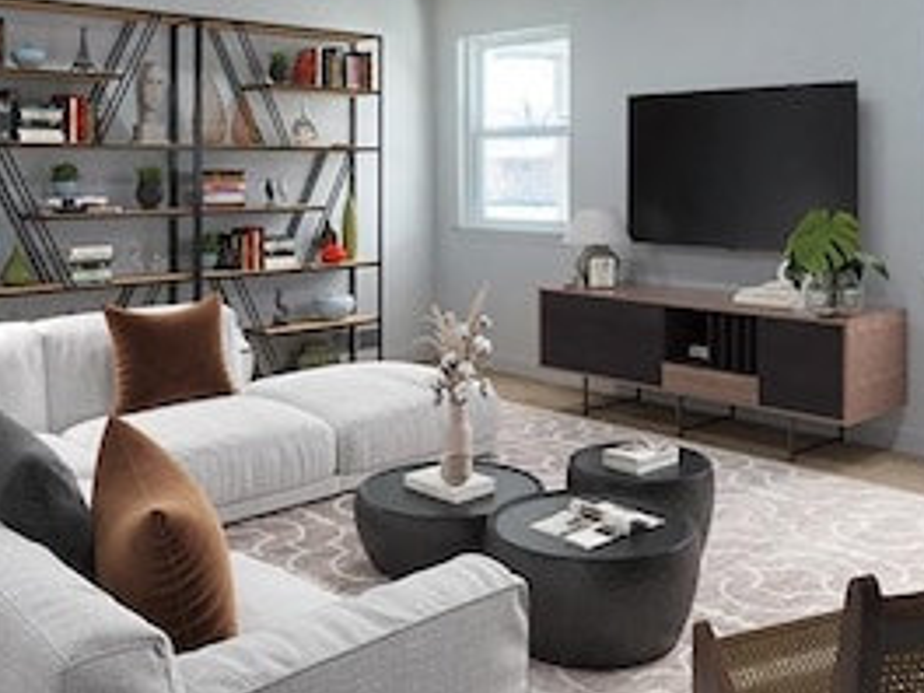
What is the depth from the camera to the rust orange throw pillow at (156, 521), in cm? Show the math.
Edge pixels: (150, 436), (177, 652)
True size parallel to the image plane ≈ 36.4 cm
Size in the image = √((177 - 150)² + (652 - 436)²) = 218 px
Focal length ≈ 1110 px
Depth = focal length × true size / size in the image = 1110 × 36.4 / 218 = 185.3 cm
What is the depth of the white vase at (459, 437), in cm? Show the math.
Edge pixels: (457, 397), (457, 487)
True size parallel to the image plane ≈ 26.8 cm
Size in the image = 487 - 397 = 90 px
Depth = focal length × true size / size in the image = 1110 × 26.8 / 90 = 330.5 cm
